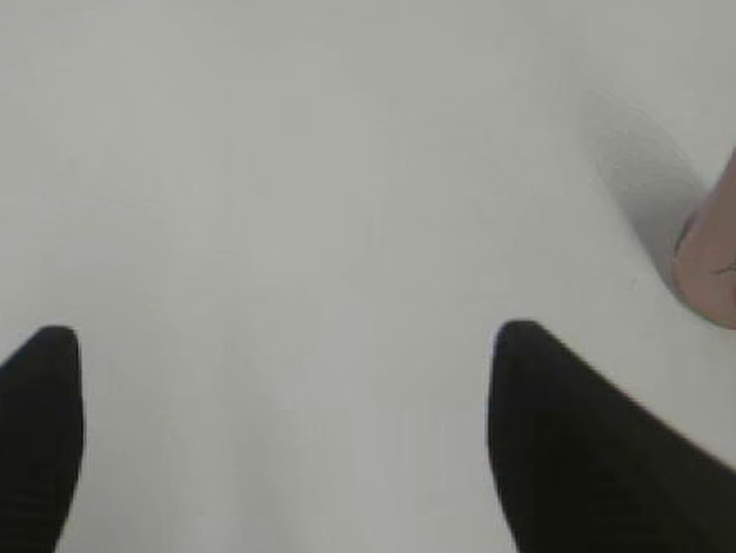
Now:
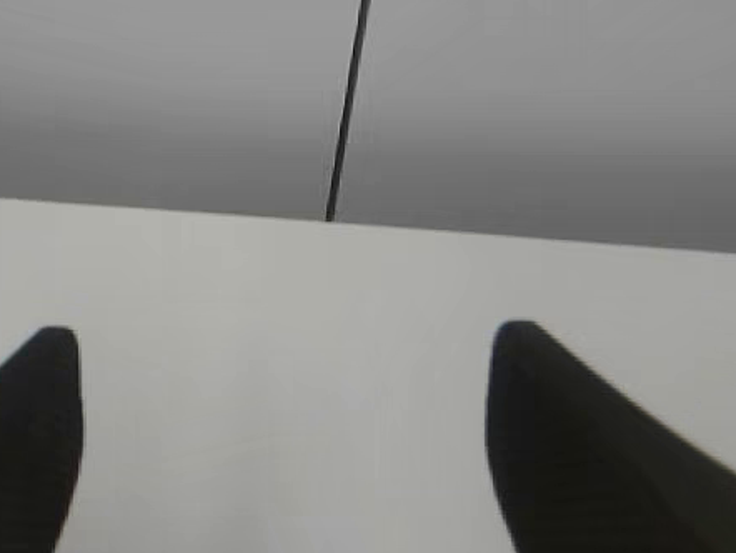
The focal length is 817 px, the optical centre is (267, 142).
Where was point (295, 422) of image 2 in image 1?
[253, 32]
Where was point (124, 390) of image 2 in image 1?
[143, 32]
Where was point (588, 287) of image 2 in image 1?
out of view
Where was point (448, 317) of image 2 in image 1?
out of view
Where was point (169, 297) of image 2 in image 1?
out of view
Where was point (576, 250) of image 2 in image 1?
out of view
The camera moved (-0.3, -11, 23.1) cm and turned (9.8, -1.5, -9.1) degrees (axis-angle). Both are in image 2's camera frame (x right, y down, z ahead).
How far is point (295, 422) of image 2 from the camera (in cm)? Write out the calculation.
Same point in image 1: (253, 32)
Lens distortion: small
Corrected for the turn = (253, 32) rotated by (-9.8, 1.5, 9.1) degrees = (281, 173)
Disparity in y = 173 − 422 = -249 px
Pixels from centre = 173 − 142 = 31 px
Depth = (focal length × move down − pixels from centre × move ahead) / disparity = (817 × (-11) − 31 × 23.1) / (-249) = (-8987 − 716.1) / (-249) = -9703.1 / (-249) = 39.0 cm
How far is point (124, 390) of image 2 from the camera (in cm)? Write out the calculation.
Same point in image 1: (143, 32)
Lens distortion: small
Corrected for the turn = (143, 32) rotated by (-9.8, 1.5, 9.1) degrees = (174, 156)
Disparity in y = 156 − 390 = -234 px
Pixels from centre = 156 − 142 = 14 px
Depth = (focal length × move down − pixels from centre × move ahead) / disparity = (817 × (-11) − 14 × 23.1) / (-234) = (-8987 − 323.4) / (-234) = -9310.4 / (-234) = 39.8 cm
